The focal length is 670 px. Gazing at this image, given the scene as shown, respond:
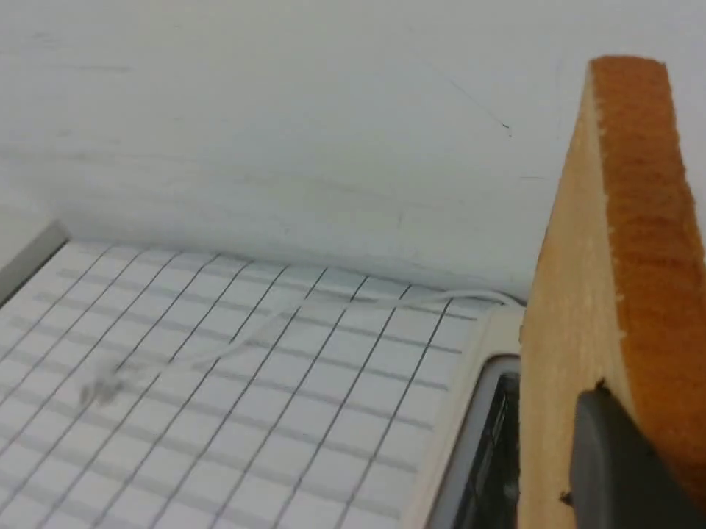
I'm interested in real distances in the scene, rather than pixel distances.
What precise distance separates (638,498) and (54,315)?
2.679 feet

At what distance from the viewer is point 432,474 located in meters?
0.332

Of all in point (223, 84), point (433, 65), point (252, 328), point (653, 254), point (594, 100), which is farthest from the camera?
point (252, 328)

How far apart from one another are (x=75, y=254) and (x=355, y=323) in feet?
1.434

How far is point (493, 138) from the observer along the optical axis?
488 millimetres

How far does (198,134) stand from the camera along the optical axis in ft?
2.102

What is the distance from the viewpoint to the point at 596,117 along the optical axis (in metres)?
0.126

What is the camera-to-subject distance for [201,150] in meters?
0.658

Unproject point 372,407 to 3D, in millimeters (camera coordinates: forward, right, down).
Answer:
(569, 17, 123)

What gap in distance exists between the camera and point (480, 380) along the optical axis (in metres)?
0.366

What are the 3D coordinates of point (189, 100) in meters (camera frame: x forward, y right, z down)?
(0.612, -0.146, -0.148)

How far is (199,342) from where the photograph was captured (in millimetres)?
691

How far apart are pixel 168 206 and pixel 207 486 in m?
0.330

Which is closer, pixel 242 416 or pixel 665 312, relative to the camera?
pixel 665 312

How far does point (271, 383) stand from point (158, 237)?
0.292m

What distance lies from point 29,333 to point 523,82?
626mm

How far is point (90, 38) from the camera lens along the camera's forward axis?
1.999 feet

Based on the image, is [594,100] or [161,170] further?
[161,170]

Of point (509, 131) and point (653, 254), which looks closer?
point (653, 254)

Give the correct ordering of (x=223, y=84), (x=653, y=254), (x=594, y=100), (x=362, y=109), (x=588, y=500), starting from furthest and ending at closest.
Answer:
(x=223, y=84) > (x=362, y=109) > (x=594, y=100) > (x=653, y=254) > (x=588, y=500)

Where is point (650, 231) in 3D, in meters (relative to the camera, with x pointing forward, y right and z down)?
(0.105, 0.048, -0.005)

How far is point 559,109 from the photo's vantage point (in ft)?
1.462

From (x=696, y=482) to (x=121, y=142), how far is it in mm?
701
